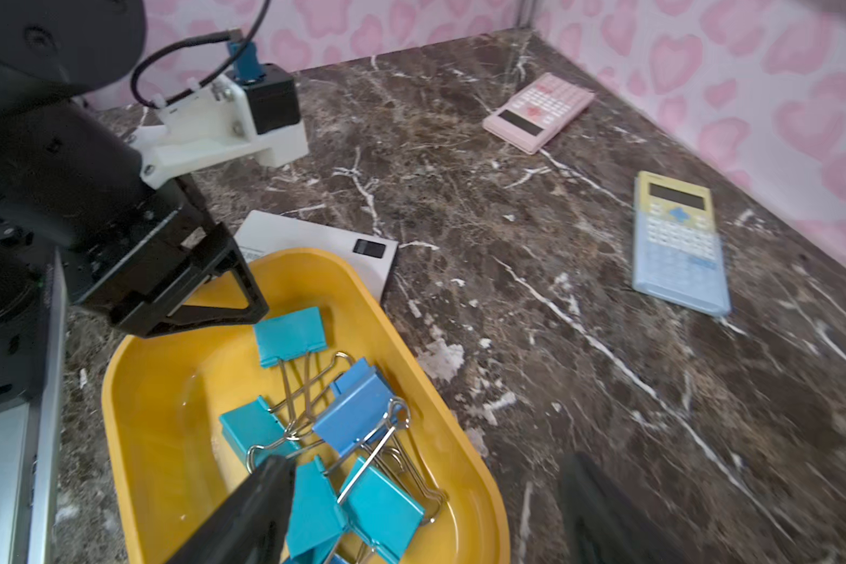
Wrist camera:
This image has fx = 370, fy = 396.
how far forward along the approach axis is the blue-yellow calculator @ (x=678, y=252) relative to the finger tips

26.9cm.

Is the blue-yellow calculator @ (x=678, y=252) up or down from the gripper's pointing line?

Down.

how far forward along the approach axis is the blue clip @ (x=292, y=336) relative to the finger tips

17.0cm.

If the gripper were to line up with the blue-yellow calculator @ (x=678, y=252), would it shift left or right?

Right.

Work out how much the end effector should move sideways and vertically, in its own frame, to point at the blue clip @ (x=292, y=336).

10.2cm left, 8.4cm down.

